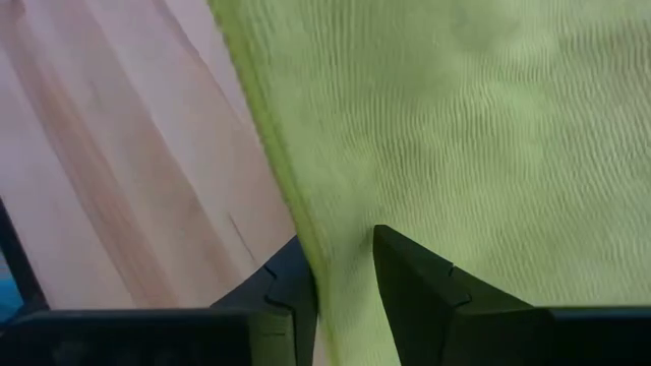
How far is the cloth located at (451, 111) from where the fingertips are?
2.7 inches
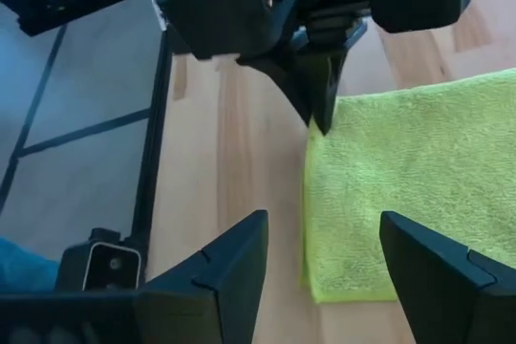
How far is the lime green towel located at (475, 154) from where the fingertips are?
6.2 inches
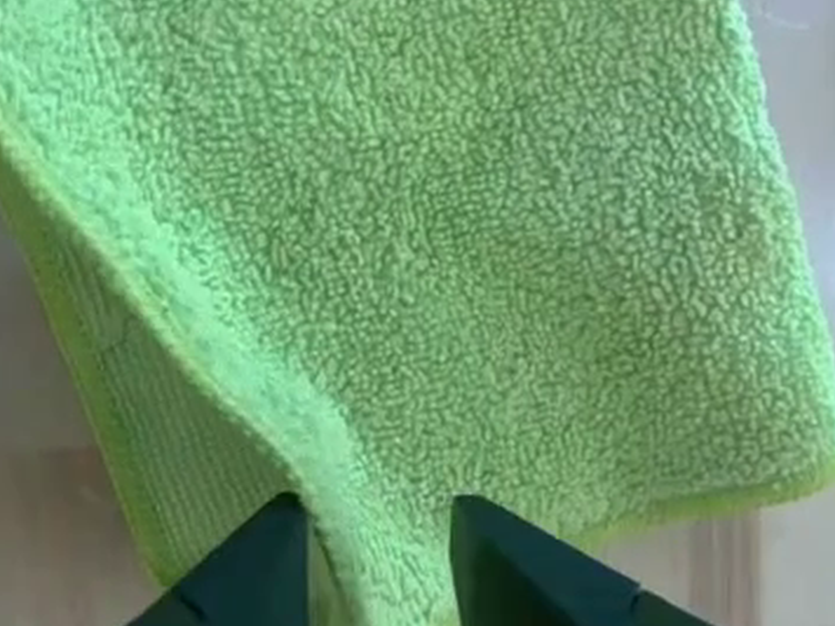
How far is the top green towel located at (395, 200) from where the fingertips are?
2.5 inches
